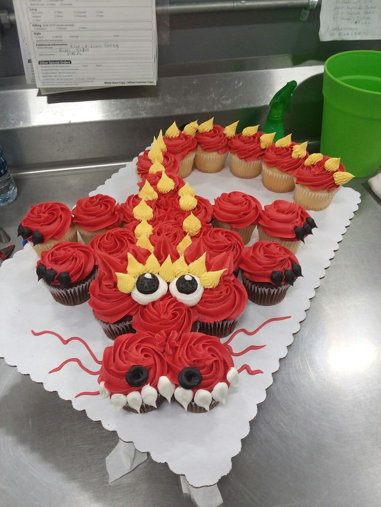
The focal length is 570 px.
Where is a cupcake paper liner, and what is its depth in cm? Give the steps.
Pixel: (72, 291)
Endpoints: (53, 297), (94, 277)
Size in pixels = √((94 - 53)² + (297 - 277)²) = 46 px
True size ≈ 5.7 cm
Depth = focal length × true size / size in pixels = 570 × 5.7 / 46 = 70.6 cm
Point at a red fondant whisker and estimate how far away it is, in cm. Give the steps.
Pixel: (68, 341)
Endpoints: (32, 329), (101, 361)
Size in pixels = √((101 - 32)² + (361 - 329)²) = 76 px
True size ≈ 9.0 cm
Depth = focal length × true size / size in pixels = 570 × 9.0 / 76 = 67.5 cm
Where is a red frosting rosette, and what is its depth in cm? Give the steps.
Pixel: (164, 316)
Endpoints: (132, 318), (196, 314)
Size in pixels = √((196 - 132)² + (318 - 314)²) = 64 px
True size ≈ 7.1 cm
Depth = focal length × true size / size in pixels = 570 × 7.1 / 64 = 63.2 cm
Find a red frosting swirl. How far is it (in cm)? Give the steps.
Pixel: (130, 358)
Endpoints: (98, 381), (160, 346)
Size in pixels = √((160 - 98)² + (381 - 346)²) = 71 px
True size ≈ 7.4 cm
Depth = focal length × true size / size in pixels = 570 × 7.4 / 71 = 59.4 cm
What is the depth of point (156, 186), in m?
0.799
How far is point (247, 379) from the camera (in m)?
0.644
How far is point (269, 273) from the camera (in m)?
0.686
